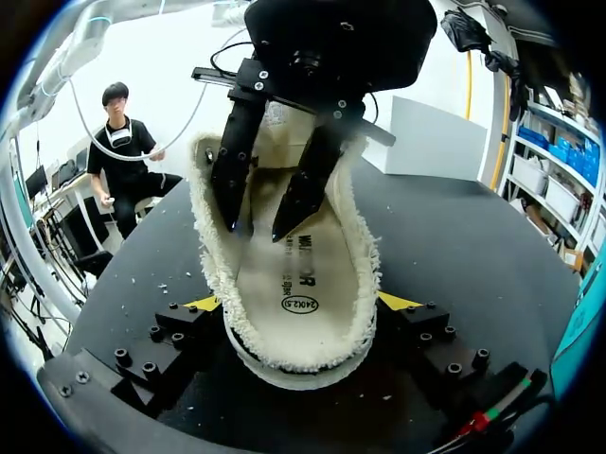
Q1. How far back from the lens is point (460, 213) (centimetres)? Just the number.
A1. 22.0

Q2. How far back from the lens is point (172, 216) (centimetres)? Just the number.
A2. 21.1

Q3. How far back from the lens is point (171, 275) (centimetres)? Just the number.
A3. 13.3

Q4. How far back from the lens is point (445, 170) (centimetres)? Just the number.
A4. 33.2

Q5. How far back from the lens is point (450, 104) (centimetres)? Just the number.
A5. 119.5

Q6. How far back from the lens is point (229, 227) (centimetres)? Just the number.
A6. 12.4

